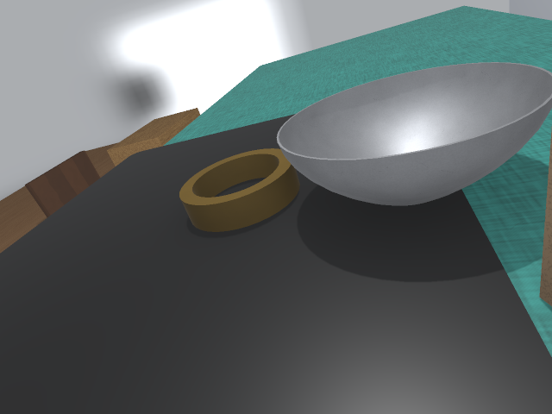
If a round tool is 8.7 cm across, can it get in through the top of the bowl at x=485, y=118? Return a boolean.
true
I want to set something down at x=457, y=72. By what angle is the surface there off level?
~80°
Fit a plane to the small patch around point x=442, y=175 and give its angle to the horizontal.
~60°
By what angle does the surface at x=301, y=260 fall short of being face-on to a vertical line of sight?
~0°
